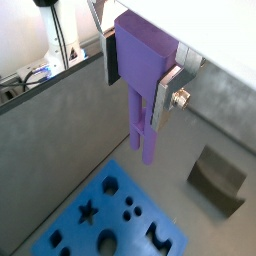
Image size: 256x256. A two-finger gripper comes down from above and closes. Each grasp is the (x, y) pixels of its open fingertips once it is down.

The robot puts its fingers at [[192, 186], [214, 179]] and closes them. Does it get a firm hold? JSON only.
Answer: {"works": true}

